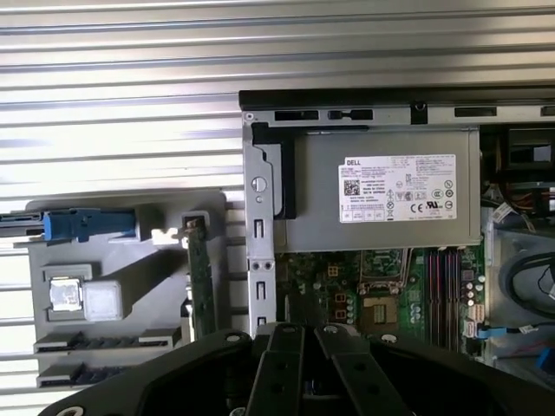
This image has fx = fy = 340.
Q: Between the spot at (487, 241) and the spot at (257, 295), how far is it? I need it in cm. Answer in JSON.
A: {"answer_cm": 29.9}
Q: depth from camera for the spot at (253, 85)
I need it in cm. Answer in JSON.
A: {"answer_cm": 37.1}
Q: From where the camera sits, does the spot at (244, 171) lie nearer than the spot at (509, 331)? Answer in JSON.
A: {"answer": true}
Q: For this image, is the spot at (257, 295) less than 50cm away from the camera? Answer in JSON.
A: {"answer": true}
Q: How far is the spot at (487, 241) beyond the spot at (467, 146) as seen from the camera? I need it in cm. Answer in JSON.
A: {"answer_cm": 15.4}
Q: What's the distance from my viewpoint to the spot at (334, 340)? I need it in cm. Answer in JSON.
A: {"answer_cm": 11.2}
Q: what is distance between the spot at (253, 85) and the spot at (509, 331)
I need it in cm. Answer in JSON.
A: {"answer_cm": 39.4}
